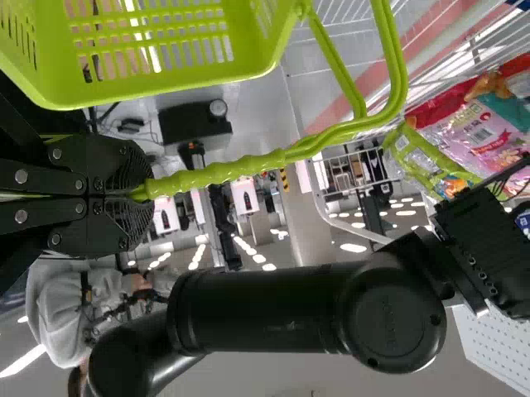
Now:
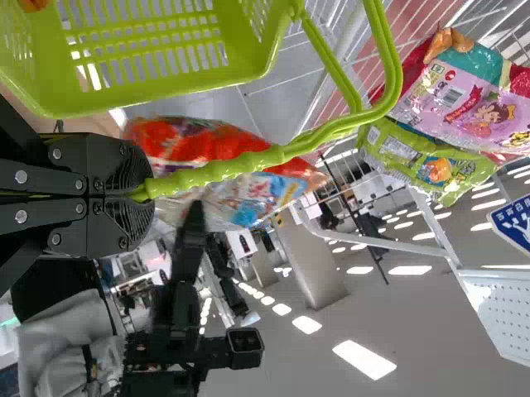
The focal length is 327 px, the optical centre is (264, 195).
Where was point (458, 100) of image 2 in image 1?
[487, 139]
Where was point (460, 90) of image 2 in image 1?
[491, 131]
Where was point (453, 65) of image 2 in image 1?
[490, 108]
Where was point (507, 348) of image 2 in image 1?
[473, 353]
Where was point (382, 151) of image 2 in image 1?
[406, 159]
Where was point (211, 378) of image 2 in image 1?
hidden
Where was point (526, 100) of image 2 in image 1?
out of view
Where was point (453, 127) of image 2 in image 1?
[476, 159]
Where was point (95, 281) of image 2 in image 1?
hidden
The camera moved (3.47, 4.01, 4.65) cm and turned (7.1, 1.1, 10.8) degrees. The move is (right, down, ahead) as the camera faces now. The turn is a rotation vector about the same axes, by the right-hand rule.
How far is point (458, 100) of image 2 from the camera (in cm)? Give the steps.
Match in image 1: (487, 139)
Lens distortion: small
With the camera's turn undone = (487, 139) rotated by (-7.1, -1.1, -10.8) degrees = (463, 142)
Parallax in y = 142 - 100 = 42 px
Pixels from centre = 142 - 195 = -53 px
Depth = (focal length * move down - pixels from centre * move ahead) / parallax = (327 * 4.01 - (-53) * 4.65) / 42 = (1311.27 - (-246.45)) / 42 = 1557.72 / 42 = 37.1 cm
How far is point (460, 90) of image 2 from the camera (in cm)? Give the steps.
Match in image 1: (491, 131)
Lens distortion: small
With the camera's turn undone = (491, 131) rotated by (-7.1, -1.1, -10.8) degrees = (465, 134)
Parallax in y = 134 - 90 = 44 px
Pixels from centre = 134 - 195 = -61 px
Depth = (focal length * move down - pixels from centre * move ahead) / parallax = (327 * 4.01 - (-61) * 4.65) / 44 = (1311.27 - (-283.65)) / 44 = 1594.92 / 44 = 36.2 cm
